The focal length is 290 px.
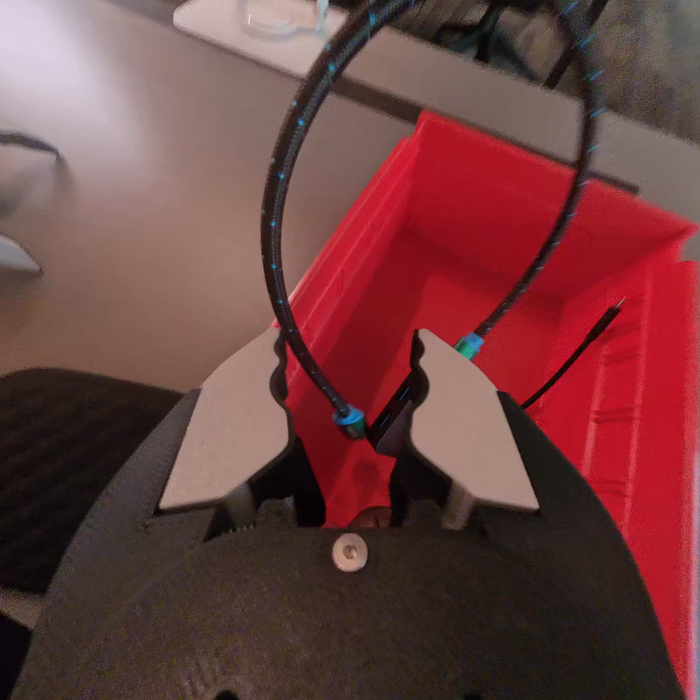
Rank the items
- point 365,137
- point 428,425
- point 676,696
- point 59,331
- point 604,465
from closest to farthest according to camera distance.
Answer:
point 676,696 → point 428,425 → point 604,465 → point 59,331 → point 365,137

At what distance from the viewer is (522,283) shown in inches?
5.55

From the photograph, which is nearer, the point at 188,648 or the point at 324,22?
the point at 188,648

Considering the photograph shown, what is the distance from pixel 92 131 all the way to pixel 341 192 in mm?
281

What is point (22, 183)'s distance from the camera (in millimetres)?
290

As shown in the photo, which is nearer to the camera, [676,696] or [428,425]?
[676,696]

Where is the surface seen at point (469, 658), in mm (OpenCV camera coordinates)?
(16, 41, 39)

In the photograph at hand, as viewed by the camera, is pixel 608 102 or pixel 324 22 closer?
pixel 324 22

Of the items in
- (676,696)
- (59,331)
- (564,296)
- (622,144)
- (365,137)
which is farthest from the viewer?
(622,144)

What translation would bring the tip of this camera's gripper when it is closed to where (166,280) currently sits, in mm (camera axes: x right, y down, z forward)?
(-167, -55, 122)

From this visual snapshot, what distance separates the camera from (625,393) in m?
0.187

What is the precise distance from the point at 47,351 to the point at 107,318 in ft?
0.155

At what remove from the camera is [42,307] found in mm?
246

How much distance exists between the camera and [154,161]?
0.316m

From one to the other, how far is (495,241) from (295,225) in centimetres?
19.7

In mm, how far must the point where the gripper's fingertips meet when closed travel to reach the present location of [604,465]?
173

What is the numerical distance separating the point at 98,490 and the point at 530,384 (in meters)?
0.333

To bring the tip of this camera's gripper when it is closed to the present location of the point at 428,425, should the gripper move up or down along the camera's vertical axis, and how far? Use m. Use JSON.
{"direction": "down", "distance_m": 0.029}

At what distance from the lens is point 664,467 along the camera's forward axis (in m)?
0.149

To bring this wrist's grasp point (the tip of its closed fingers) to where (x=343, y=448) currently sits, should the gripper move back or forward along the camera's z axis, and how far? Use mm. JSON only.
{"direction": "forward", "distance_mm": 81}

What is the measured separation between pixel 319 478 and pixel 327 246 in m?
0.161

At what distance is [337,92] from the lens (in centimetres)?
39.0

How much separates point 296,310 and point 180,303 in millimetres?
158

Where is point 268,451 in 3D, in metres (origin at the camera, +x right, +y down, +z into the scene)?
(-0.020, 0.025, 0.071)

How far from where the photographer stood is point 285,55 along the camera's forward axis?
1.313ft

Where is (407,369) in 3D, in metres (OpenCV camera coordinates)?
(0.050, 0.017, 0.254)

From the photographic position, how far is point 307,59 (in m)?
0.402
